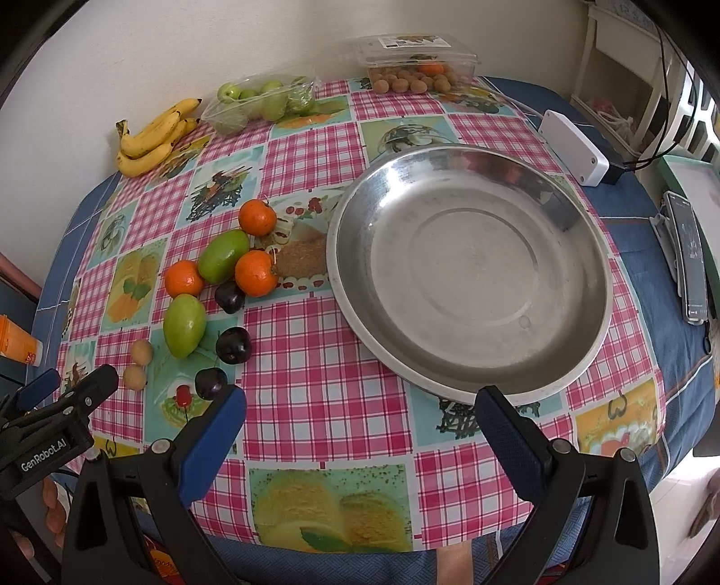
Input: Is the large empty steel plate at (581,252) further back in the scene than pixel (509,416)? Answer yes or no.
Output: Yes.
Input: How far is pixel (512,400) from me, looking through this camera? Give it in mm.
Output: 134 millimetres.
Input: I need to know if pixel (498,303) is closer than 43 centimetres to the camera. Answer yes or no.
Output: Yes.
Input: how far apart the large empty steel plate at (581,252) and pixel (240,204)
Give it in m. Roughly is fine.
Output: 0.34 metres.
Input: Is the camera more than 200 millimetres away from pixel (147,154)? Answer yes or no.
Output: Yes.
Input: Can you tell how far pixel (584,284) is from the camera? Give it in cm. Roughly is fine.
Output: 17 centimetres.
